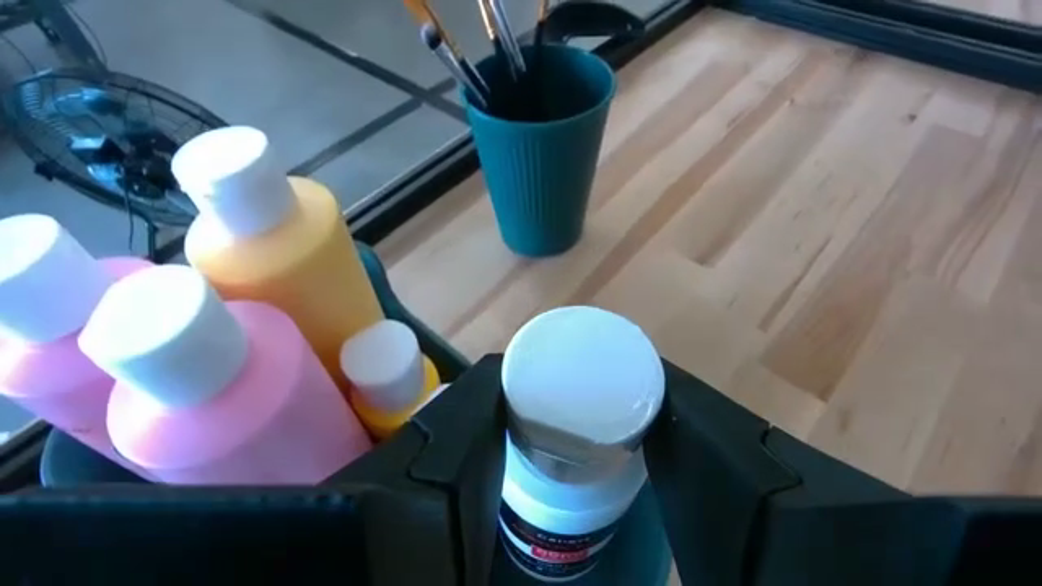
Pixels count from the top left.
### In image pixels, stepping by dx = x of the tall pink squeeze bottle at pixel (230, 412) minus x of the teal cup moves you which way, right or left?
left

### Which one, the white cap at pixel (165, 336) or the teal cup, is not the rightmost of the two?
the white cap

### Would you need to add to the tall yellow squeeze bottle at pixel (269, 244)'s x-coordinate to reach the centre's x?
yes

### When a scanner sweeps this picture from top to bottom, does it reach the teal cup later than the white cap at pixel (165, 336)?
no

